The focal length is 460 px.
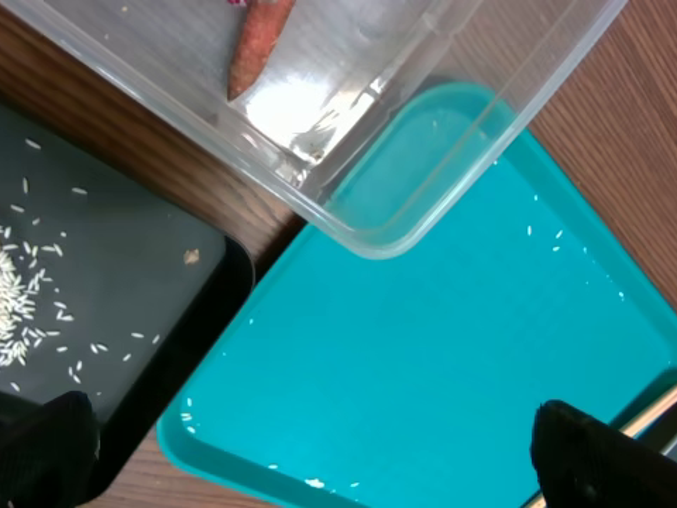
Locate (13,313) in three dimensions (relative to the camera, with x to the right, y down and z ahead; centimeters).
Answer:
(-17.1, 3.2, 23.1)

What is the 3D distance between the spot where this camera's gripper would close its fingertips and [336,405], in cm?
24.9

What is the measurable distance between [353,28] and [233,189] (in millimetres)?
104

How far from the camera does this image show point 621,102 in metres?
0.314

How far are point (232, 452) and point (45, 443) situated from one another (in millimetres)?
266

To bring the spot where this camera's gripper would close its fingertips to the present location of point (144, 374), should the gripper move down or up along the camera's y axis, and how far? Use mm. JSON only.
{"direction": "down", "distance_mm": 39}

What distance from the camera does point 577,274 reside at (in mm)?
359

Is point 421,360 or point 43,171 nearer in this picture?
point 43,171

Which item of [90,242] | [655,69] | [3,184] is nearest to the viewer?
[3,184]

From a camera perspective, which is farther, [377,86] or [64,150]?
[377,86]

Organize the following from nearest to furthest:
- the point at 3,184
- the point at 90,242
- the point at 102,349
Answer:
the point at 3,184 → the point at 90,242 → the point at 102,349

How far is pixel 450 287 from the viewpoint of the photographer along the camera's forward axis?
1.062 ft

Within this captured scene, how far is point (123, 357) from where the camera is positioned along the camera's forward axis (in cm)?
26.3

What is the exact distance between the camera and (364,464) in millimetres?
366

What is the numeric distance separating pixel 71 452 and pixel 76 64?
0.186m

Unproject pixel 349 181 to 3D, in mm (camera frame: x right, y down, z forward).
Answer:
(6, -40, 257)

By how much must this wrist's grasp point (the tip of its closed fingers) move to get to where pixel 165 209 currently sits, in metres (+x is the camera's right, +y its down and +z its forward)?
(-0.086, -0.058, 0.144)

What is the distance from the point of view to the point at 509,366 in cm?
37.5

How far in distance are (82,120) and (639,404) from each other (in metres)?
0.518

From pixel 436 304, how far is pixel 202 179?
0.180 m

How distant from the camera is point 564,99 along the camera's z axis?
29.8cm

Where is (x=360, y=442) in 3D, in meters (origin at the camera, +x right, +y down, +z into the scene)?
(0.017, 0.146, 0.355)

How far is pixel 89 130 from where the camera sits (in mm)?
216

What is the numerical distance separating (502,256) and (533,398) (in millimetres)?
152

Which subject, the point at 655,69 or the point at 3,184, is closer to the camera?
the point at 3,184

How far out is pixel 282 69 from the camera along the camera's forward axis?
0.757 ft

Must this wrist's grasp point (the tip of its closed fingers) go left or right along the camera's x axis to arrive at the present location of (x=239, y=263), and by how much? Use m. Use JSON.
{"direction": "left", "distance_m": 0.051}
